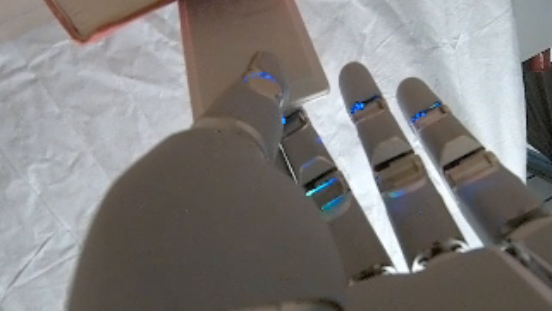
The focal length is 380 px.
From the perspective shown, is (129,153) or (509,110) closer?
(129,153)

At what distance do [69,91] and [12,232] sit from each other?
274mm

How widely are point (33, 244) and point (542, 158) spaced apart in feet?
7.83

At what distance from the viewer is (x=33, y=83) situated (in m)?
0.64

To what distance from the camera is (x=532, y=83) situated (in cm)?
186.6

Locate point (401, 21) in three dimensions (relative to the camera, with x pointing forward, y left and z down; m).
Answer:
(0.736, -0.238, -0.231)

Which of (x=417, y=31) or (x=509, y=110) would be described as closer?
(x=417, y=31)

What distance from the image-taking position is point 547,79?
5.969 ft

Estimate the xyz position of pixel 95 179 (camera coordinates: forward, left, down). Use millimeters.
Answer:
(708, 336, 43)

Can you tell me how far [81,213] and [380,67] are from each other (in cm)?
63.3

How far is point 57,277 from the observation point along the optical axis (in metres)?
0.75

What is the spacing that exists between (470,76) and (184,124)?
1.942ft

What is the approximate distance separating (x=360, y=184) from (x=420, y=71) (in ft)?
0.80

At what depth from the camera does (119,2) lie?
0.559 ft

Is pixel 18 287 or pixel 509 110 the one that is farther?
pixel 509 110

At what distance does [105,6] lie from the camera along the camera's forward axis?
17.0 centimetres

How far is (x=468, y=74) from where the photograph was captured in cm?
80.5

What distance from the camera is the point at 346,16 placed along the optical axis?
0.71 m

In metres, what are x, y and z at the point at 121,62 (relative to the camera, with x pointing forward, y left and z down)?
(0.660, 0.263, -0.143)

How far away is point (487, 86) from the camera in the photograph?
822 mm

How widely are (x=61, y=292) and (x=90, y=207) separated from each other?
193 mm
